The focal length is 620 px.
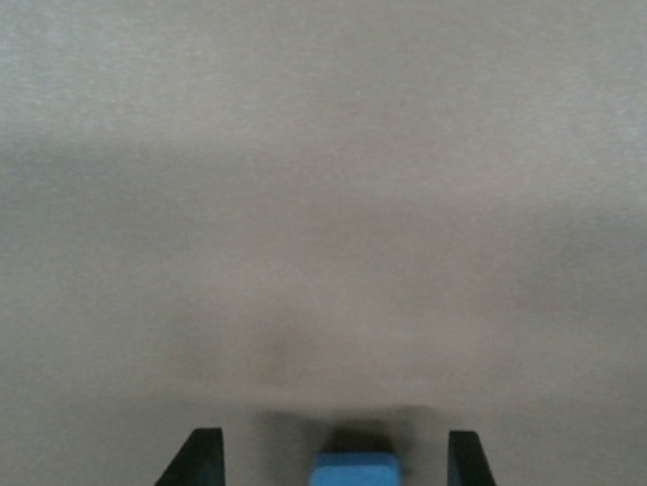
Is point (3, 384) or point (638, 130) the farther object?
point (3, 384)

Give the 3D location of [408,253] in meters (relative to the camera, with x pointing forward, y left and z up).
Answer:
(0.160, -0.022, -0.003)

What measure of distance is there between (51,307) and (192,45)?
0.258ft

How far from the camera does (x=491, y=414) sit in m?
0.17

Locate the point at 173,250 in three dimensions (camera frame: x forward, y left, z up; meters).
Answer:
(0.166, 0.039, -0.002)

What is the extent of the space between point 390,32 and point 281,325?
0.263 ft

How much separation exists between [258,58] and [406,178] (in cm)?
4.8

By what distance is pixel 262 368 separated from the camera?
16.8cm

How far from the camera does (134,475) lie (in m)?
0.18

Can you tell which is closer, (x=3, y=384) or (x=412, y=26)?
(x=412, y=26)

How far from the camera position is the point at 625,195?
0.15m

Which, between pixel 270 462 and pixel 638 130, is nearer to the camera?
pixel 638 130

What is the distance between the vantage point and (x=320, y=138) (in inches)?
6.23

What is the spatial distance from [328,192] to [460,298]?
0.04 m

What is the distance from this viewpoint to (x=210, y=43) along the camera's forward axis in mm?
158

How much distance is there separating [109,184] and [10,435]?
7.6 cm

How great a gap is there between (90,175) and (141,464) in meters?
0.08

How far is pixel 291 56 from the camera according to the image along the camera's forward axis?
156mm

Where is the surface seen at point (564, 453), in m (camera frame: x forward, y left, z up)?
(0.164, -0.066, -0.058)

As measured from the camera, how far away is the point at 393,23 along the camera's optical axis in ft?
0.50

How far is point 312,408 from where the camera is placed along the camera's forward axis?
0.17 meters
